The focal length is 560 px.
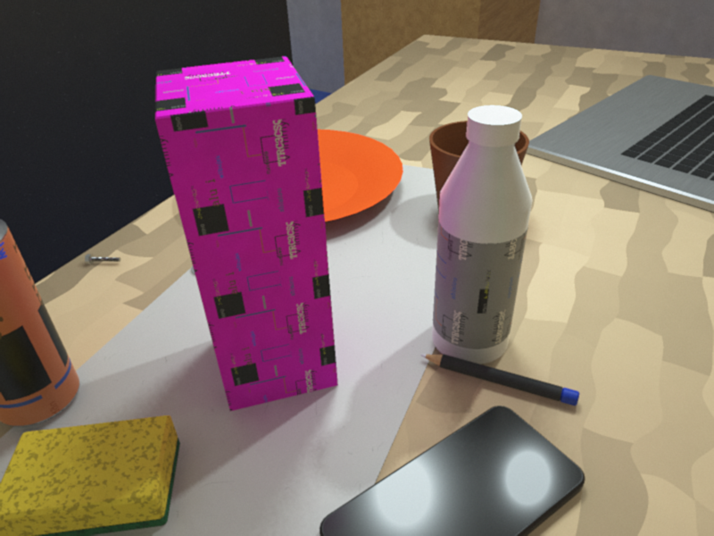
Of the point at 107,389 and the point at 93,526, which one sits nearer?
the point at 93,526

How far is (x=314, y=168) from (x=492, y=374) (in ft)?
0.621

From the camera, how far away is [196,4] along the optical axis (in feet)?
3.410

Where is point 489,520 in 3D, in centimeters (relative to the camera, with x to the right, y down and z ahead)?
(7.0, 13.3, 29.2)

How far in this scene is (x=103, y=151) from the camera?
93.2 centimetres

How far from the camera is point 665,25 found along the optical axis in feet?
8.015

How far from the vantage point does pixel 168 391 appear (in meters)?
0.384

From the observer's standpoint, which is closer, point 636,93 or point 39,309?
point 39,309

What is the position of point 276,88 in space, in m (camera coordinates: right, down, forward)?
(-0.040, -0.089, 0.277)

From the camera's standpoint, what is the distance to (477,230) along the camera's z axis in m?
0.331

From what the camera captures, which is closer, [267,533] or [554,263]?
[267,533]

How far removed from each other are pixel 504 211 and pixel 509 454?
0.465 ft

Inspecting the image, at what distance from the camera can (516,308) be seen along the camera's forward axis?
444 mm

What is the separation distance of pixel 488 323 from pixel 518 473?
0.323 feet

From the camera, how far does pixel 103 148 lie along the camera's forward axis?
0.933 metres

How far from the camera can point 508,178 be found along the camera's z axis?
0.321 meters

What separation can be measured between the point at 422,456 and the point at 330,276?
0.200 metres
